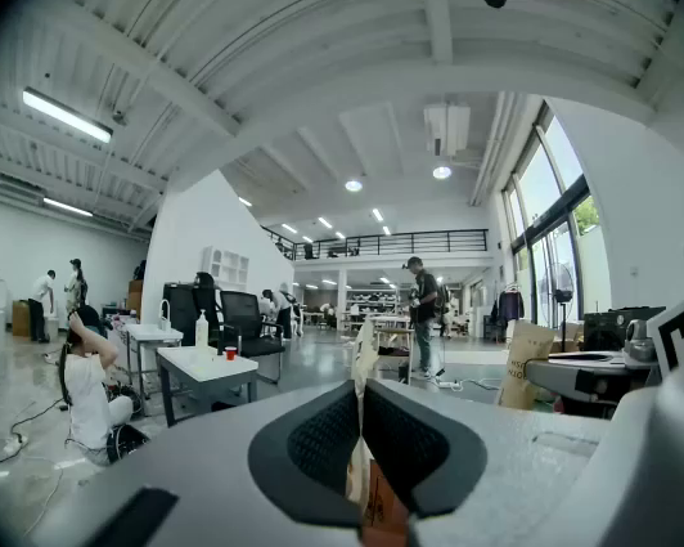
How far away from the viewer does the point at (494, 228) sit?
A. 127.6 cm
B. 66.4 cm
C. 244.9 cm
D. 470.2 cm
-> D
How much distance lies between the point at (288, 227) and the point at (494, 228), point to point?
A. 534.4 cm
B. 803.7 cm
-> B
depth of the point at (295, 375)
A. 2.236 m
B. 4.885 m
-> A
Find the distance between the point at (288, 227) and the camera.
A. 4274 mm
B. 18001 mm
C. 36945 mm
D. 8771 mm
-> D
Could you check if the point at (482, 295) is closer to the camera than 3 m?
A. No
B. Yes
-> A
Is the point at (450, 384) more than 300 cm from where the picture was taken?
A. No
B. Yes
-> A
